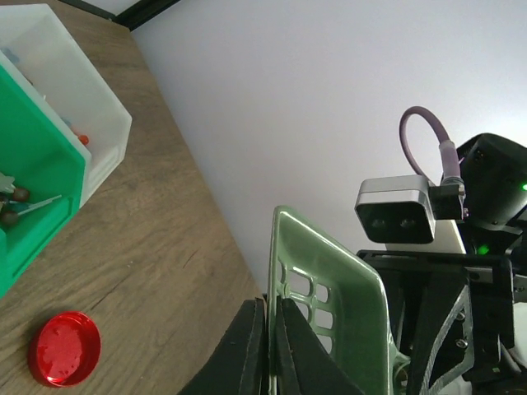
**Please report the distance between the fingertips and the round red lid seen at (64, 349). Report lengths in millimeters.**
It measures 296 mm.

**Would a 200 mm advance of the TCP along its approach vector fall short of the white bin seen at (37, 43)? Write 1 for yes and 0 for no.**
1

**I'm aiming for the white bin seen at (37, 43): left or right from here?**
Left, as far as I can tell.

